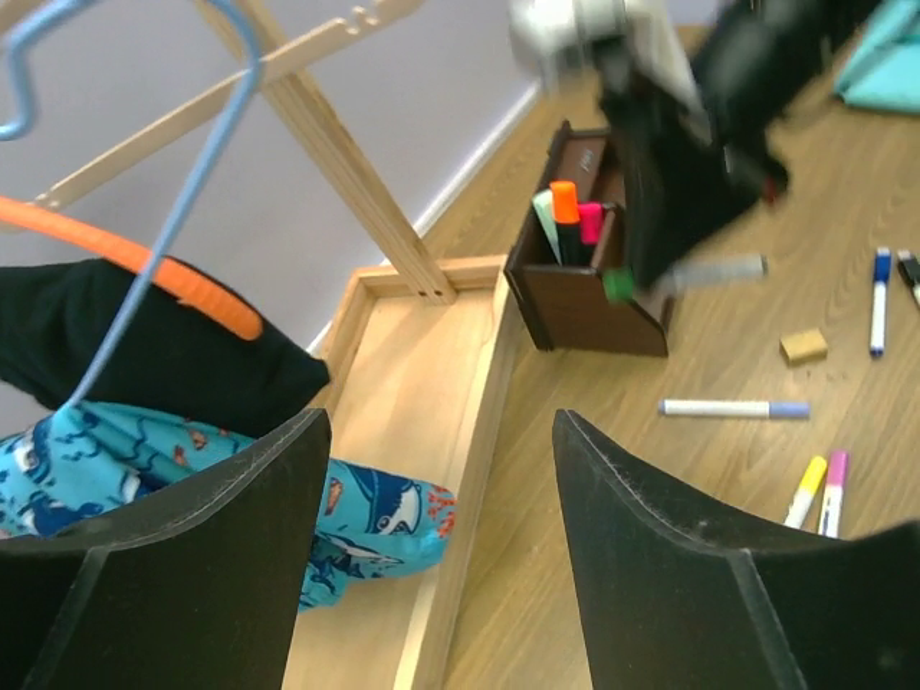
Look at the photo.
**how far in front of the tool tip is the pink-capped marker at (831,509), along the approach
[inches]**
3.8 inches

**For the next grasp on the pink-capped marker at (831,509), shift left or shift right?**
right

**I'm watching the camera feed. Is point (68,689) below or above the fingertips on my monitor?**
below

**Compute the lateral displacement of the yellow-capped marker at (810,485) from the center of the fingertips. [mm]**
279 millimetres right

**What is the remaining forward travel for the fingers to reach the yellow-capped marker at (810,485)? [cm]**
12.0 centimetres

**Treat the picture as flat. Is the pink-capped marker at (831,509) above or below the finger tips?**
below

